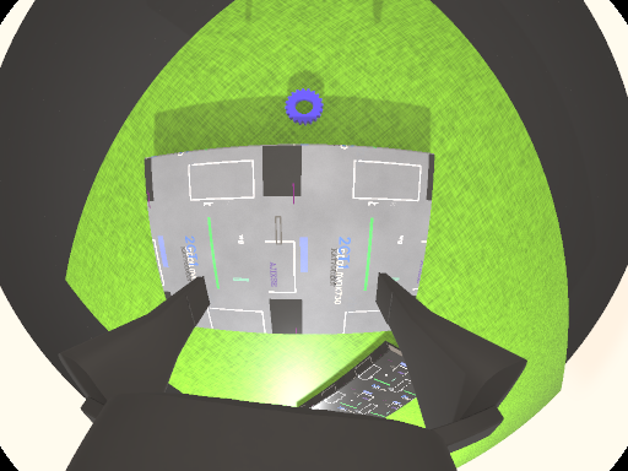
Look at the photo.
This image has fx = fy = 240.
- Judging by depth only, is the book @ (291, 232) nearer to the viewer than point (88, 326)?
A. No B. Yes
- B.
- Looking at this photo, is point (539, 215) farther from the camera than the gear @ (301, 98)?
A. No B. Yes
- B.
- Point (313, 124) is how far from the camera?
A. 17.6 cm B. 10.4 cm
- A.
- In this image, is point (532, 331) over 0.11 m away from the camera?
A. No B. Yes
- B.
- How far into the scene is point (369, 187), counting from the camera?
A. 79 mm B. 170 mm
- B.
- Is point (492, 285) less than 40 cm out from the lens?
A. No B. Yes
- B.
